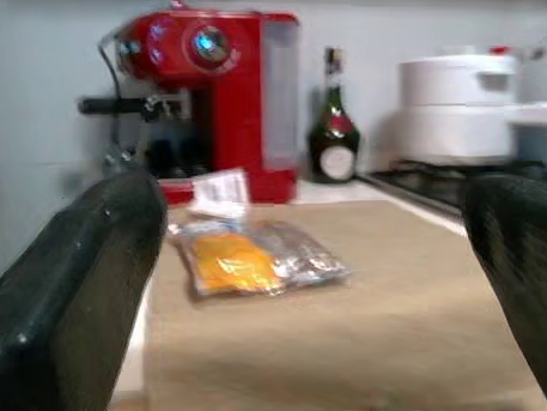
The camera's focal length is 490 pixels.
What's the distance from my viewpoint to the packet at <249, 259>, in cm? ~41.0 cm
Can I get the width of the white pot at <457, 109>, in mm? ~172 mm
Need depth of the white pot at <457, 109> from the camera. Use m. ~0.766 m
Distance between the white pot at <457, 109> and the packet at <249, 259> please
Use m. ~0.497 m
